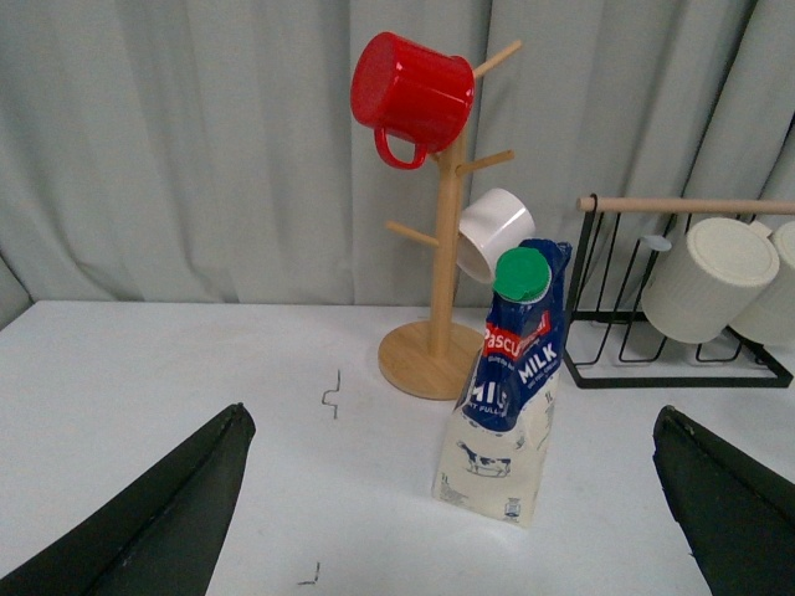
**If the items were numbered upward starting from the bottom of the picture, which of the cup or the green cap at pixel (523,270) gets the larger number?**
the cup

**Suppose the picture is drawn on a screen starting at its top row. Which shows up first, the cup or the green cap at pixel (523,270)?**
the cup

